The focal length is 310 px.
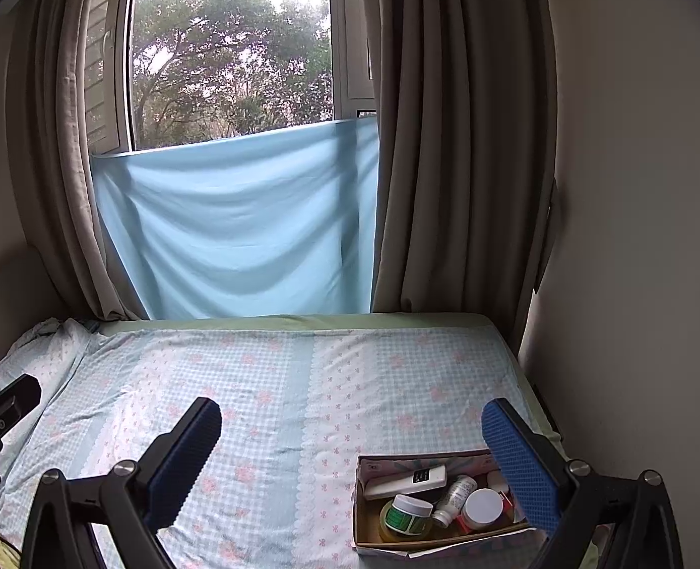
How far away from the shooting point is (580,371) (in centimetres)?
67.6

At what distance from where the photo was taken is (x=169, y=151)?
0.974 meters

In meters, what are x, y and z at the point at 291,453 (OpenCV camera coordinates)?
(-0.129, 0.366, 0.597)

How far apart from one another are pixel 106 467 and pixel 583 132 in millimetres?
1534

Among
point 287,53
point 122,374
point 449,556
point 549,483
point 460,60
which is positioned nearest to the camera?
point 549,483

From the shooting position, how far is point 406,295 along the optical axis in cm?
104.7

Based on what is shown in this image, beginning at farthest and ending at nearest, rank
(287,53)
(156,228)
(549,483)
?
1. (156,228)
2. (287,53)
3. (549,483)

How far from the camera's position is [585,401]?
0.631m

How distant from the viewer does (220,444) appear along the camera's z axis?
0.606 m

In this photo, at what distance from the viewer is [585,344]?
26.23 inches

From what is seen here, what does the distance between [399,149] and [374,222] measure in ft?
1.208

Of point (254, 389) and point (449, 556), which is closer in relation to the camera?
point (449, 556)

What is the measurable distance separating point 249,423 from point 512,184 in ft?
3.290

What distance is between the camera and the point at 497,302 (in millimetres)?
1024

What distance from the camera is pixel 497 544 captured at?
0.367 metres

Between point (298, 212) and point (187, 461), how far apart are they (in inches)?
42.72

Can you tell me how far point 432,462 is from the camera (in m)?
0.487

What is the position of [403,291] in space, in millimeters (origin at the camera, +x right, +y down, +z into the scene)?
(183, 22, 1042)

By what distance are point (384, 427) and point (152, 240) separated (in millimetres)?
1172

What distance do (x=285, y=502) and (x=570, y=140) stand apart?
116.4 centimetres

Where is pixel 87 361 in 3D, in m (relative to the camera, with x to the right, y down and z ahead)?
(-0.976, 0.257, 0.814)

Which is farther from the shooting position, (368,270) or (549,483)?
(368,270)

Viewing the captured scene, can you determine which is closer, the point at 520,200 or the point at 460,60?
the point at 460,60
